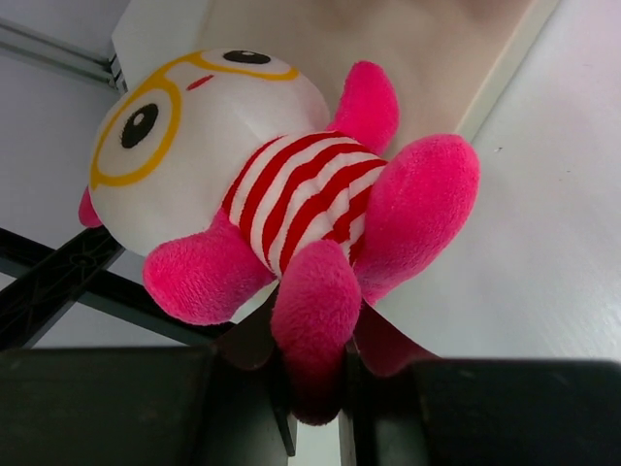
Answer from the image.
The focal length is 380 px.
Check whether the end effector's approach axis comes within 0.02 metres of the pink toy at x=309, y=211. Nope
